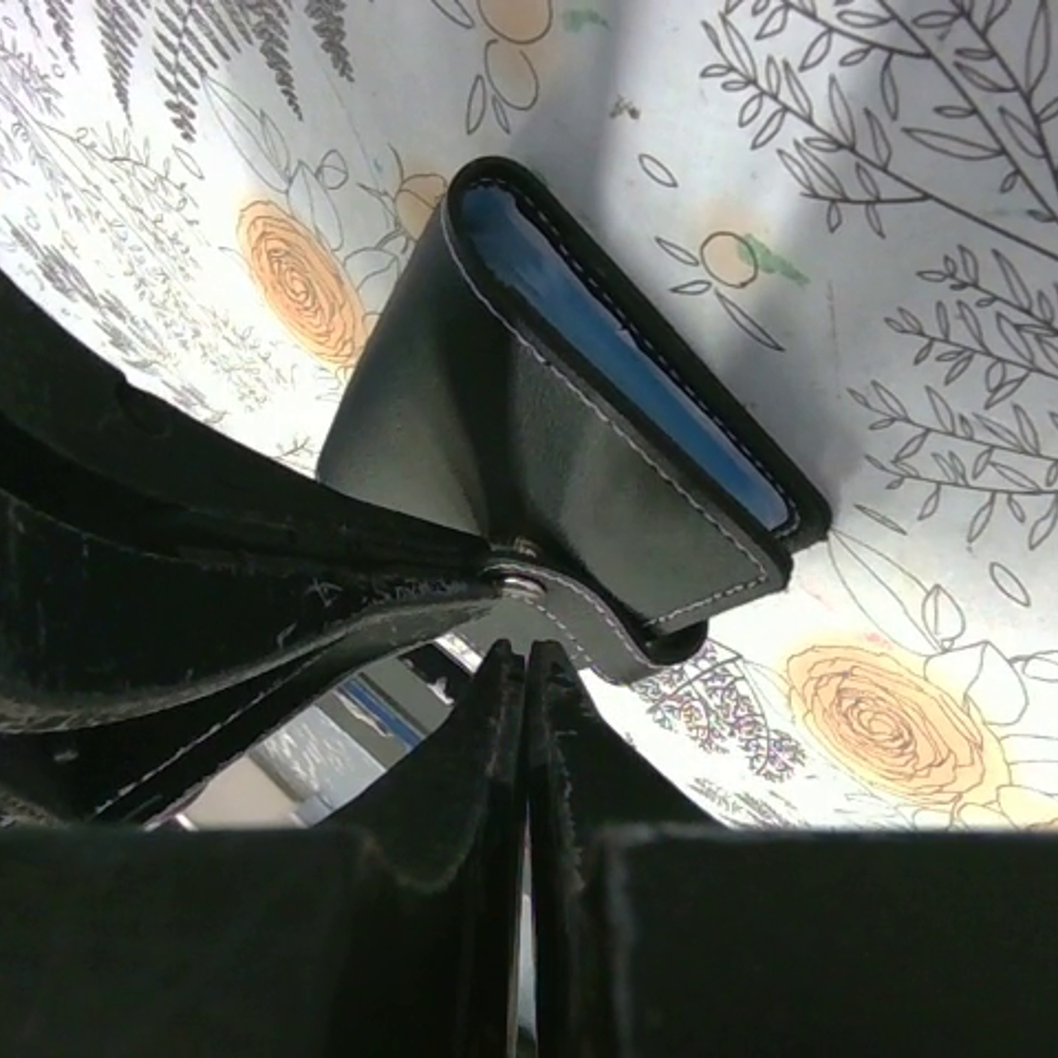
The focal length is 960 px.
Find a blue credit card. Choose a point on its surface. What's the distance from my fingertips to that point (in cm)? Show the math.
Where the fingertips would meet: pixel (528, 657), depth ≈ 14.9 cm
Blue credit card: pixel (527, 265), depth ≈ 13.6 cm
Forward = object depth − fingertip depth = 13.6 − 14.9 = -1.3 cm
Right of the fingertips ≈ 0.0 cm
Down from the fingertips ≈ -5.7 cm
Total distance = √(forward² + right² + down²) = √((-1.3)² + 0.0² + (-5.7)²) = 5.8 cm
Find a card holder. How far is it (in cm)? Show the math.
Position in the image: (541, 428)
Edges: (388, 300), (789, 578)
Span in pixels = √((789 − 388)² + (578 − 300)²) = 488 px
True span ≈ 7.7 cm
Depth = focal length × true span / span in pixels = 960 × 7.7 / 488 = 15.1 cm
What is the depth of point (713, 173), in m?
0.12
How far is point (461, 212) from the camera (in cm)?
13.4
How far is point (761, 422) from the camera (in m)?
0.14
